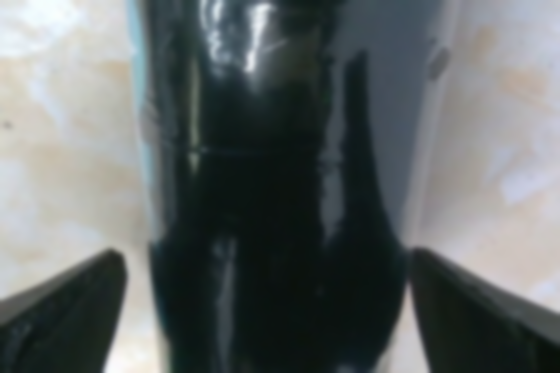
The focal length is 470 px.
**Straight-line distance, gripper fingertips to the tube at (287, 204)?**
Distance is 5.0 cm.

